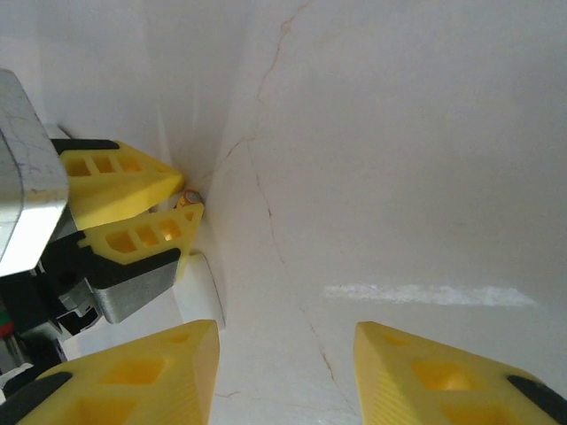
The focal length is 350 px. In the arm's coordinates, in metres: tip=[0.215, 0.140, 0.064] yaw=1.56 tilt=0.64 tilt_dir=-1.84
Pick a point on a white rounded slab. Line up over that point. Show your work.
White rounded slab: pixel (202, 293)
Going straight down, the gripper lands at: (367, 264)
Error right in the picture: about -0.093 m
Error up in the picture: about -0.043 m
Picture right, in the arm's axes = (cos(yaw), sin(yaw)) = (cos(1.56), sin(1.56)) = (0.011, 1.000)
Picture up, in the arm's axes = (-sin(yaw), cos(yaw)) = (-1.000, 0.011)
Move = error right * picture right + error up * picture up = -0.093 * (0.011, 1.000) + (-0.043) * (-1.000, 0.011) = (0.042, -0.093) m
Goal = tip + move = (0.215, 0.140) + (0.042, -0.093) = (0.257, 0.047) m
Distance to move = sqrt(0.042^2 + (-0.093)^2) = 0.102 m
Lined up before the move (within 0.02 m)? 0.102 >= 0.02, so no
